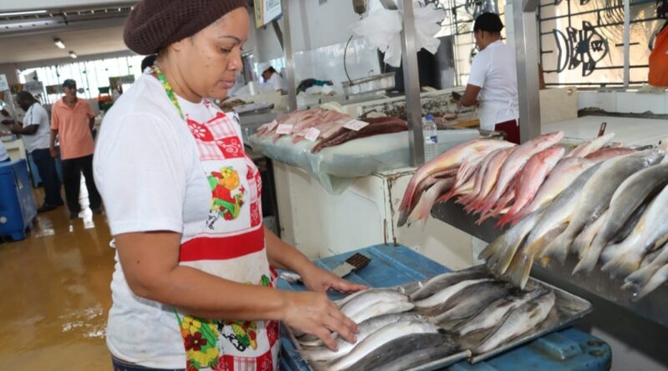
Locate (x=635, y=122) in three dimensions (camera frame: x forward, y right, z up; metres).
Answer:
(4.05, 2.19, 0.46)

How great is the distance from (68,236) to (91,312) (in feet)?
10.3

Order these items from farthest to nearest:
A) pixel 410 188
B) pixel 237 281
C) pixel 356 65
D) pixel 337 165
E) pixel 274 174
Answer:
1. pixel 356 65
2. pixel 274 174
3. pixel 337 165
4. pixel 410 188
5. pixel 237 281

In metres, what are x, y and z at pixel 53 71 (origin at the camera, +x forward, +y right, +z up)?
(29.97, -15.07, 6.15)

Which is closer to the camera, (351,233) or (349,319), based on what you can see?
(349,319)

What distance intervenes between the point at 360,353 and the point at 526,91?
1.48m

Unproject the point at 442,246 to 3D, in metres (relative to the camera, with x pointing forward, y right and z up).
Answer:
(3.24, 0.63, -0.35)

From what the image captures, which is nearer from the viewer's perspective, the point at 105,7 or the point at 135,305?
the point at 135,305

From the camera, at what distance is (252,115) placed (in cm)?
609

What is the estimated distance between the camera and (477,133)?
3648 millimetres

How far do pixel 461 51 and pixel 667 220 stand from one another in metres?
6.99

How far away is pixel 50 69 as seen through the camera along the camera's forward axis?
29.8 metres

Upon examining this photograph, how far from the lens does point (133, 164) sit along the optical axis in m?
1.20

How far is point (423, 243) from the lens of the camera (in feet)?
10.3

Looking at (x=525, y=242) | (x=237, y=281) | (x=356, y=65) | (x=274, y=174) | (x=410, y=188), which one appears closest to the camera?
(x=525, y=242)

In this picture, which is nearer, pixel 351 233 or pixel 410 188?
pixel 410 188

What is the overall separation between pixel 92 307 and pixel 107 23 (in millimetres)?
11395

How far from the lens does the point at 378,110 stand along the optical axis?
15.0ft

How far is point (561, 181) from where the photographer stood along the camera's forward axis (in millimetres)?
1376

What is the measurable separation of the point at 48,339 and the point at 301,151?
244 cm

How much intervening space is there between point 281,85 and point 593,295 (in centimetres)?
911

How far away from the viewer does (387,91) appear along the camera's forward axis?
5.54 metres

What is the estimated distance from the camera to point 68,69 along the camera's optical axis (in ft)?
100
